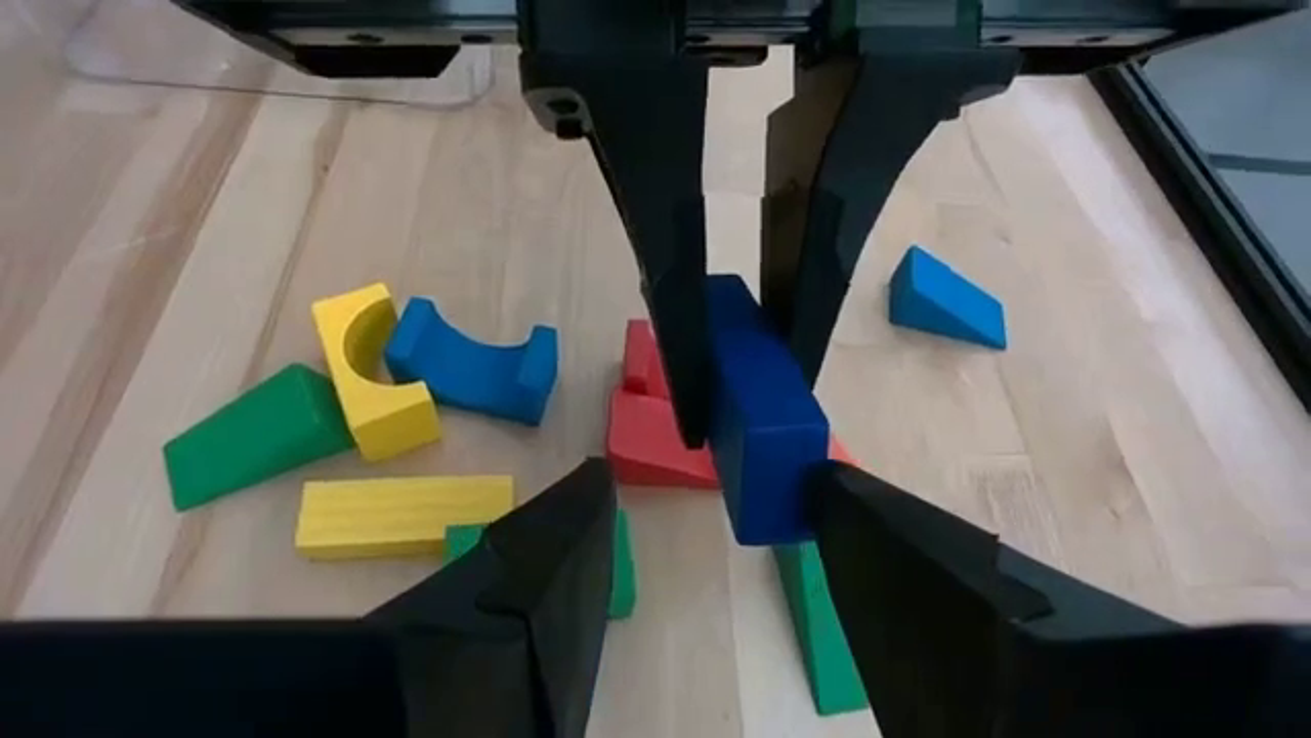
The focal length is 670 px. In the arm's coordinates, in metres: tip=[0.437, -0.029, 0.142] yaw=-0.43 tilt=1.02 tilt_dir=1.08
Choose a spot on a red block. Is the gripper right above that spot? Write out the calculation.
Red block: pixel (652, 435)
Spot straight below the gripper: (726, 484)
Gap right in the image: about -0.004 m
Gap up in the image: about 0.082 m
Image right, in the arm's axes = (cos(yaw), sin(yaw)) = (cos(-0.43), sin(-0.43)) = (0.909, -0.417)
Image up, in the arm's axes = (-sin(yaw), cos(yaw)) = (0.417, 0.909)
Move = gap right * image right + gap up * image up = -0.004 * (0.909, -0.417) + 0.082 * (0.417, 0.909) = (0.031, 0.076) m
Goal = tip + move = (0.437, -0.029) + (0.031, 0.076) = (0.468, 0.047) m
Distance to move = sqrt(0.031^2 + 0.076^2) = 0.082 m
Lined up (within 0.02 m)? 0.082 >= 0.02, so no
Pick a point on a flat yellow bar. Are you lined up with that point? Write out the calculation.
Flat yellow bar: pixel (404, 515)
Spot straight below the gripper: (726, 484)
Gap right in the image: about -0.088 m
Gap up in the image: about 0.048 m, ignoring height (the point only appears below the landing spot because of the viewpoint)
Image right, in the arm's axes = (cos(yaw), sin(yaw)) = (cos(-0.43), sin(-0.43)) = (0.909, -0.417)
Image up, in the arm's axes = (-sin(yaw), cos(yaw)) = (0.417, 0.909)
Move = gap right * image right + gap up * image up = -0.088 * (0.909, -0.417) + 0.048 * (0.417, 0.909) = (-0.060, 0.080) m
Goal = tip + move = (0.437, -0.029) + (-0.060, 0.080) = (0.377, 0.051) m
Distance to move = sqrt((-0.060)^2 + 0.080^2) = 0.100 m
Lined up (within 0.02 m)? 0.100 >= 0.02, so no
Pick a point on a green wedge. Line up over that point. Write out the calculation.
Green wedge: pixel (257, 435)
Spot straight below the gripper: (726, 484)
Gap right in the image: about -0.147 m
Gap up in the image: about 0.076 m
Image right, in the arm's axes = (cos(yaw), sin(yaw)) = (cos(-0.43), sin(-0.43)) = (0.909, -0.417)
Image up, in the arm's axes = (-sin(yaw), cos(yaw)) = (0.417, 0.909)
Move = gap right * image right + gap up * image up = -0.147 * (0.909, -0.417) + 0.076 * (0.417, 0.909) = (-0.102, 0.130) m
Goal = tip + move = (0.437, -0.029) + (-0.102, 0.130) = (0.335, 0.101) m
Distance to move = sqrt((-0.102)^2 + 0.130^2) = 0.165 m
Lined up to begin with (within 0.02 m)? 0.165 >= 0.02, so no
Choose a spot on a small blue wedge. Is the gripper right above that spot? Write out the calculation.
Small blue wedge: pixel (947, 298)
Spot straight below the gripper: (726, 484)
Gap right in the image: about 0.135 m
Gap up in the image: about 0.166 m
Image right, in the arm's axes = (cos(yaw), sin(yaw)) = (cos(-0.43), sin(-0.43)) = (0.909, -0.417)
Image up, in the arm's axes = (-sin(yaw), cos(yaw)) = (0.417, 0.909)
Move = gap right * image right + gap up * image up = 0.135 * (0.909, -0.417) + 0.166 * (0.417, 0.909) = (0.192, 0.095) m
Goal = tip + move = (0.437, -0.029) + (0.192, 0.095) = (0.629, 0.066) m
Distance to move = sqrt(0.192^2 + 0.095^2) = 0.214 m
Lined up (within 0.02 m)? 0.214 >= 0.02, so no
